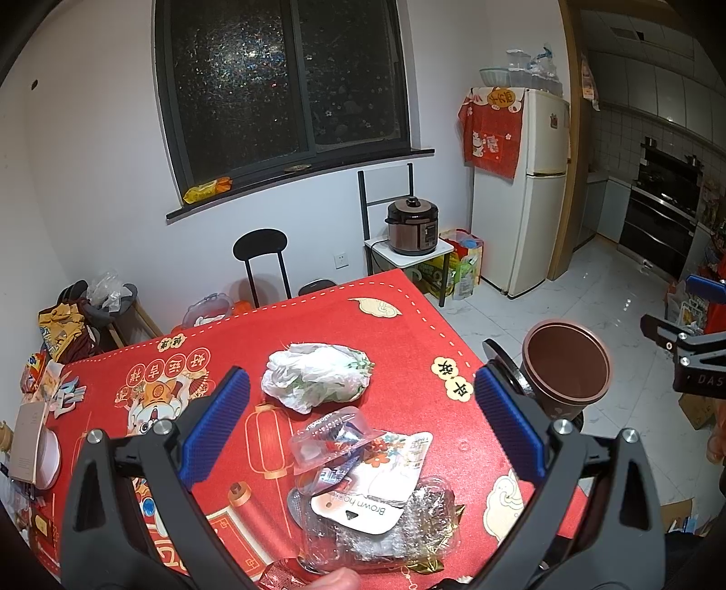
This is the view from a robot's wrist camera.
**Question:** If the goal is to get the brown bin at x=565, y=368 farther from the photo's vertical midline, should I tap its right or left side?
**Answer:** left

**Question:** The white fridge at x=522, y=191 lands on which side, left or right, if the image is flipped top-to-bottom?
**Answer:** right

**Question:** Does the right side of the frame lie nearer to the white fridge at x=522, y=191 than the left side does?
**Answer:** yes

